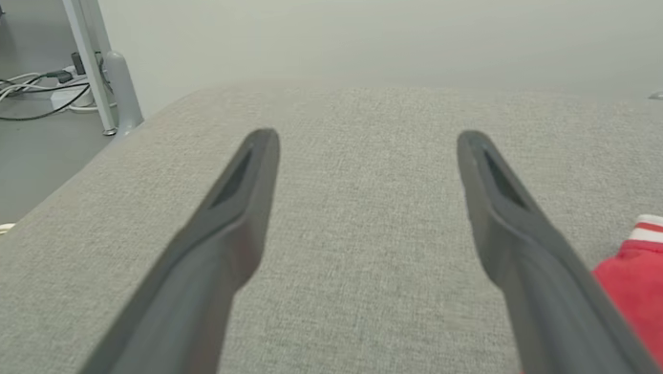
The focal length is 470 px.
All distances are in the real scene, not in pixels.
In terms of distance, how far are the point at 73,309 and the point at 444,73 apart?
594 mm

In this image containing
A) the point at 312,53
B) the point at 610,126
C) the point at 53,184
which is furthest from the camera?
the point at 53,184

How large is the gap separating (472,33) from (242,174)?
648 mm

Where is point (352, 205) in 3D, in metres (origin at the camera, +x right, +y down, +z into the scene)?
(0.014, 0.011, 0.298)

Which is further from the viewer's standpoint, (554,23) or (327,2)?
(327,2)

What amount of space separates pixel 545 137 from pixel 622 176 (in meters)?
0.065

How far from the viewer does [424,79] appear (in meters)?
0.725

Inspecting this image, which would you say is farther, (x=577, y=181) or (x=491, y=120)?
(x=491, y=120)

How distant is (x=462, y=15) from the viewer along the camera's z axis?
2.121 ft

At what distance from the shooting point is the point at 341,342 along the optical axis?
0.227m

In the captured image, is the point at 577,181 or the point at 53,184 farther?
the point at 53,184

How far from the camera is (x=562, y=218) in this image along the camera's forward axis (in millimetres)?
265

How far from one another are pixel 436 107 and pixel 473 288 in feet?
0.659

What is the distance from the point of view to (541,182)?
0.293 m

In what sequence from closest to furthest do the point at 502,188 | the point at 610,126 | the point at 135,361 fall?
the point at 135,361 → the point at 502,188 → the point at 610,126

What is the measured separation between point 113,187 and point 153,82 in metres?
0.620

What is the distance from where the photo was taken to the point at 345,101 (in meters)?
0.424

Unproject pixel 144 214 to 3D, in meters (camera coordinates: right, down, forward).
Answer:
(-0.118, 0.017, 0.319)

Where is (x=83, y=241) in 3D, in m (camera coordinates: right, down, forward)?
(-0.149, 0.032, 0.306)

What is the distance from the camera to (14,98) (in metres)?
1.268

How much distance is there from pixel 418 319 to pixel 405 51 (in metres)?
0.558

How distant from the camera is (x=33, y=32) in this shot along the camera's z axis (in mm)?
1722

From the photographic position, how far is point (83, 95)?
1.251 metres
